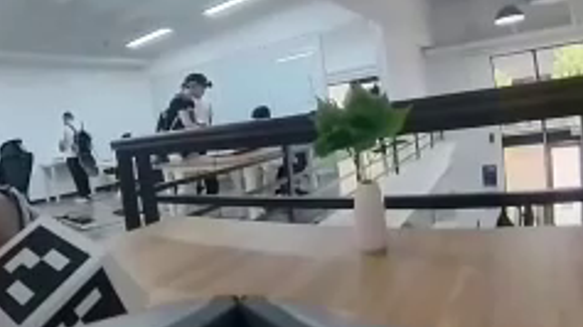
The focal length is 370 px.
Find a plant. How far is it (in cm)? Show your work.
Location: (357, 126)
Edge pixels: (336, 153), (373, 95)
Span in pixels = sqrt((373 - 336)^2 + (153 - 95)^2) = 69 px
True span ≈ 11.2 cm
Depth = focal length * true span / span in pixels = 370 * 11.2 / 69 = 60.1 cm
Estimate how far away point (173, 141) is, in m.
1.30
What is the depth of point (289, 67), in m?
5.36
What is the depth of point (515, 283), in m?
0.40
